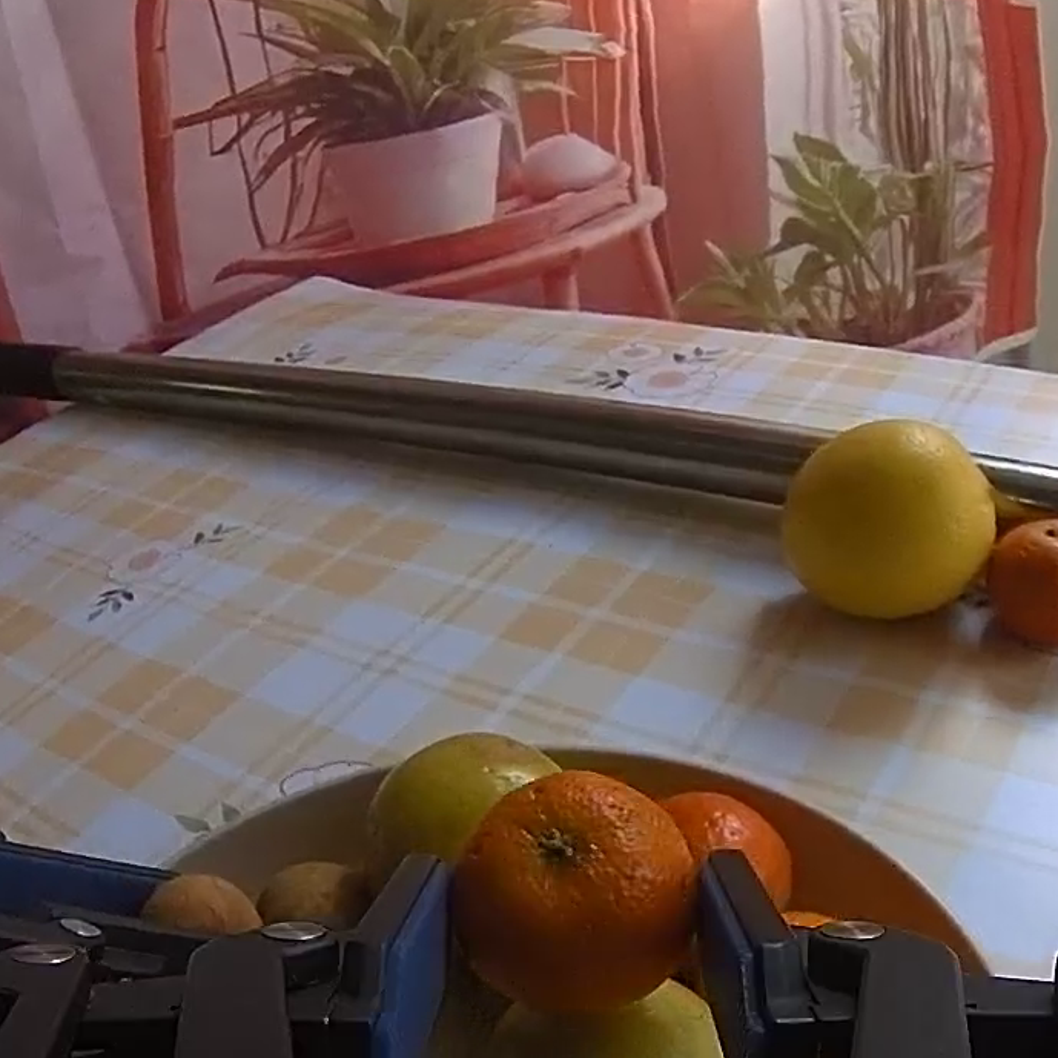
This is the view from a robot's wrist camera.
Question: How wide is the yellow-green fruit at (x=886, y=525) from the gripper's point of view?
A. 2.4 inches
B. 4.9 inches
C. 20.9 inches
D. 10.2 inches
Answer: A.

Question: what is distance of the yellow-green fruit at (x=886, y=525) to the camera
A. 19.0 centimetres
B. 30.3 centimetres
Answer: B.

